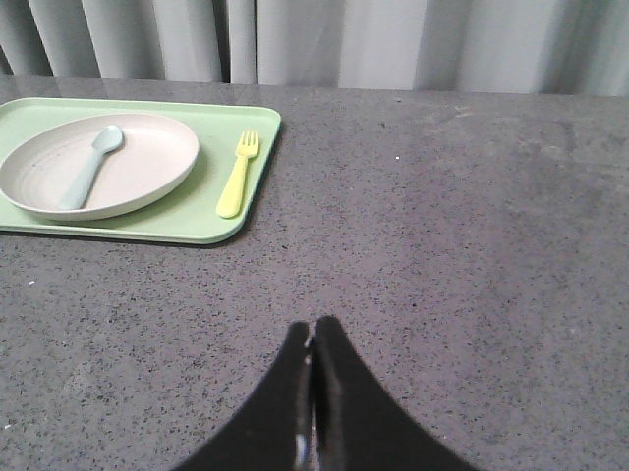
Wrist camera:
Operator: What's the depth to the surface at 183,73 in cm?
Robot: about 73.9cm
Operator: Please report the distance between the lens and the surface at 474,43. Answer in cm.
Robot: about 66.6cm
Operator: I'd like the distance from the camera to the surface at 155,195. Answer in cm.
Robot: about 45.8cm
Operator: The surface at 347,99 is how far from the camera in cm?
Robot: about 66.9cm
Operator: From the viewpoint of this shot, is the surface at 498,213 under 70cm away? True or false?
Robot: true
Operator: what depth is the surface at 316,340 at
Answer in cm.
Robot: about 10.0cm
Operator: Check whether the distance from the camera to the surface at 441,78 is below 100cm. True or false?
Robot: true
